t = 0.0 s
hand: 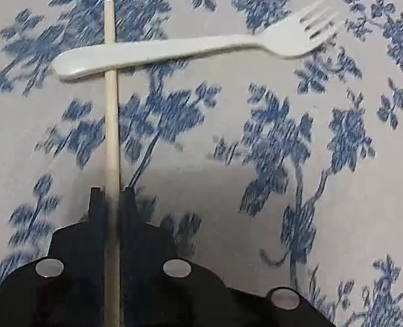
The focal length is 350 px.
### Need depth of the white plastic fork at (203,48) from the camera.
162 millimetres.

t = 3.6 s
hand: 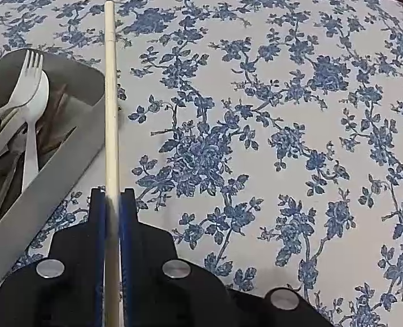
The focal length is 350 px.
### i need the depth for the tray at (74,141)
250 millimetres.

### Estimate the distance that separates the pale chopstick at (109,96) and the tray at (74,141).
122 millimetres.

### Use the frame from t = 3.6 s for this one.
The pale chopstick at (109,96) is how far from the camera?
142 millimetres.

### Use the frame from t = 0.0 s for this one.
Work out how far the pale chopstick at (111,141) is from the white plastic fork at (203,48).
65 millimetres.

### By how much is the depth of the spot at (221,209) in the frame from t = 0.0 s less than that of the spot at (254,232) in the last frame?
134 millimetres.

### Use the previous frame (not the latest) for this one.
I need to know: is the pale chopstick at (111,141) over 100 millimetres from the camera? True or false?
True.

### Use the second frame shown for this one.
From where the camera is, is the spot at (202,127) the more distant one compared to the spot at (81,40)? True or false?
False.

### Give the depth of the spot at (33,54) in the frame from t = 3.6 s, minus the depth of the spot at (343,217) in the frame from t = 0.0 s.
145 millimetres.

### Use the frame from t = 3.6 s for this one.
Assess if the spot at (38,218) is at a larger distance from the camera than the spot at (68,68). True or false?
False.

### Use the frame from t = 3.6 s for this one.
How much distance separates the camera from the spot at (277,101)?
352 millimetres.

